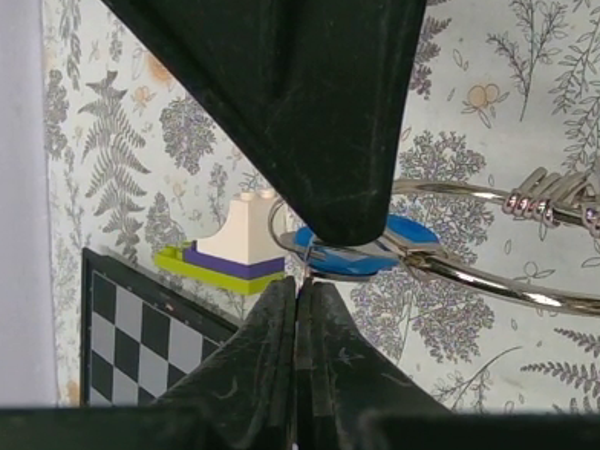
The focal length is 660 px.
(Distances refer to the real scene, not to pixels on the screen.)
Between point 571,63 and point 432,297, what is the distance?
13.6cm

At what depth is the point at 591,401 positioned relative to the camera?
29.7 centimetres

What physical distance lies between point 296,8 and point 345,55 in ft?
0.037

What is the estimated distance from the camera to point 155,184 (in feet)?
1.647

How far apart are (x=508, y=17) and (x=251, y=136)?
22.4 cm

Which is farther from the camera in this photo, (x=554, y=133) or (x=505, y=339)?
(x=505, y=339)

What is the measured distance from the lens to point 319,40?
10.9 centimetres

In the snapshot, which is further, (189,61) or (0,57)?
(0,57)

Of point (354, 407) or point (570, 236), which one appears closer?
point (354, 407)

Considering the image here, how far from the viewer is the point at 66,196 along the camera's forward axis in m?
0.599

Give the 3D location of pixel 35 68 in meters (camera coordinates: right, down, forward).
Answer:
(-0.245, -0.146, 0.612)

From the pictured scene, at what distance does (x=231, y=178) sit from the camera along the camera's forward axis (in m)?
0.443

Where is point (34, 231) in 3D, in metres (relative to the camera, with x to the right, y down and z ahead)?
(-0.262, 0.006, 0.657)

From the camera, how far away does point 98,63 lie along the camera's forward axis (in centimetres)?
53.4

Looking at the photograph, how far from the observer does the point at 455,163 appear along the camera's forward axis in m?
0.327

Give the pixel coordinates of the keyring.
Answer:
(568, 302)

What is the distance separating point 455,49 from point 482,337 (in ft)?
0.472

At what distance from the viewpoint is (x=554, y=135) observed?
11.46 inches
